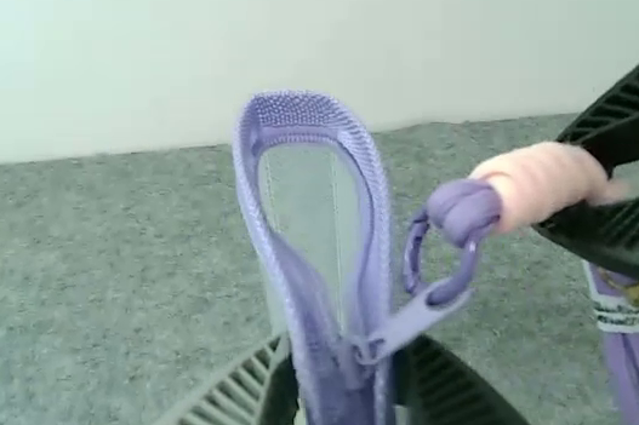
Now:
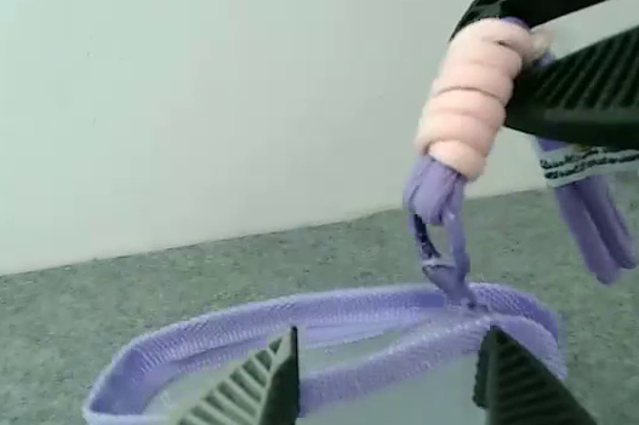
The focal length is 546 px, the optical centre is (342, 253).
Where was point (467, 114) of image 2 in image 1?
moved
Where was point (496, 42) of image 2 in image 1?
moved
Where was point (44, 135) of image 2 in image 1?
[43, 4]
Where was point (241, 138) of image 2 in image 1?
[272, 25]
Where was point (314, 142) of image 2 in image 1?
[356, 35]
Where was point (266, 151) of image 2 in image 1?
[299, 43]
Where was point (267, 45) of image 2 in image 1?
out of view
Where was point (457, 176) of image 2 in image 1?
moved
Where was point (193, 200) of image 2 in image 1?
[213, 95]
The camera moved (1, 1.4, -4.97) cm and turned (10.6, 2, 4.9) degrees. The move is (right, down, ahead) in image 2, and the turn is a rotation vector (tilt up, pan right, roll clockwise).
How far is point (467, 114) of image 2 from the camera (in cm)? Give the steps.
In image 1: it moved, so can't triangulate
Estimated depth ≈ 10.8 cm
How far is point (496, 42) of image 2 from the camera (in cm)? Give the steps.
In image 1: it moved, so can't triangulate
Estimated depth ≈ 11.5 cm
